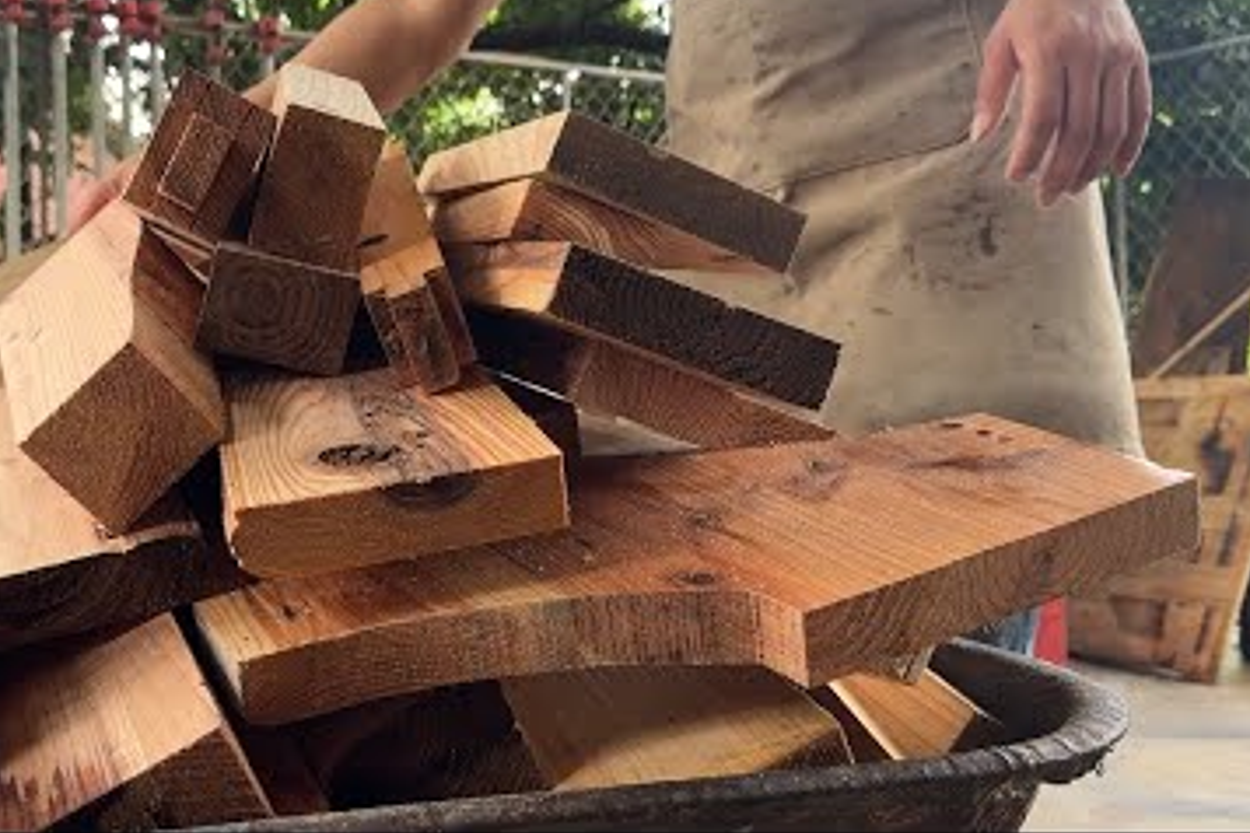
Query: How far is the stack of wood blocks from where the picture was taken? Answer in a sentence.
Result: The distance from the camera to the stack of wood blocks comes out to 41.9 inches.
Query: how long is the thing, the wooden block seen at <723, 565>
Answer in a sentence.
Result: Based on the photo, the length of the wooden block seen at <723, 565> is estimated at 19.4 inches.
